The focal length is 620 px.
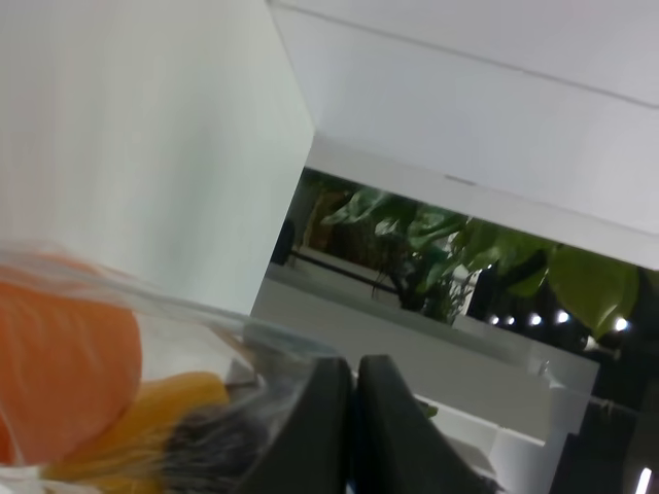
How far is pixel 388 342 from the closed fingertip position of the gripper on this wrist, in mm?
3685

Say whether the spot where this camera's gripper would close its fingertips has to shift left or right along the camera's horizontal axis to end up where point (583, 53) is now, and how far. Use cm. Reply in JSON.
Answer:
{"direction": "right", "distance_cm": 19.8}

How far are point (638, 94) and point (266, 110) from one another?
1.217 feet

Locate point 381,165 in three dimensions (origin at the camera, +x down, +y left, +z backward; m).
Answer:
(-0.143, -0.075, -1.034)

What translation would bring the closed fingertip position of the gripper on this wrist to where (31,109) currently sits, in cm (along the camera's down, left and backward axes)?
(-10.0, 15.3, -18.5)

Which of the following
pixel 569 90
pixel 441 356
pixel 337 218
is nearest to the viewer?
pixel 569 90

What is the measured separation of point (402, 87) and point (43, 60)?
0.445m

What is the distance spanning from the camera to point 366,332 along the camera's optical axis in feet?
12.343

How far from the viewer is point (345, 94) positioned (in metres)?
0.756

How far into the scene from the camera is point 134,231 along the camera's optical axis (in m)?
0.464

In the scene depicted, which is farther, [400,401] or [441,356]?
[441,356]

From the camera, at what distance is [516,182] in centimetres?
91.2

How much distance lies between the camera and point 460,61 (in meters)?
0.587

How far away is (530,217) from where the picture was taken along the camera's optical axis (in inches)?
43.19

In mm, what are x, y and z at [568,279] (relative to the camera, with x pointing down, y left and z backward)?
(78, -645, -1741)

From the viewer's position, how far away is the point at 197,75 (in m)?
0.486

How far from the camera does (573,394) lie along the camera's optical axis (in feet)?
18.240

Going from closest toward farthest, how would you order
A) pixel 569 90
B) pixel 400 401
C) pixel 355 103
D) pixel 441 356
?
pixel 400 401 < pixel 569 90 < pixel 355 103 < pixel 441 356

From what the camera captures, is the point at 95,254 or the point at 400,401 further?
the point at 95,254

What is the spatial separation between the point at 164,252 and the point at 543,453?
5.734 meters

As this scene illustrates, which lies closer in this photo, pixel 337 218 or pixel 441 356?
pixel 337 218

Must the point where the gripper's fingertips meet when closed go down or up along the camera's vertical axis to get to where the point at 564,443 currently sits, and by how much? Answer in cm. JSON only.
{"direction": "down", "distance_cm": 168.6}

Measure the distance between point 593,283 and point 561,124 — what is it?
1.128 meters

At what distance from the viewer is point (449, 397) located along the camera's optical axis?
3681 millimetres

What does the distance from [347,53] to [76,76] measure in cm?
35.6

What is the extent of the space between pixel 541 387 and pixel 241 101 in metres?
3.518

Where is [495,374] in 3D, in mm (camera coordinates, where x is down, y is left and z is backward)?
(735, -952, -3743)
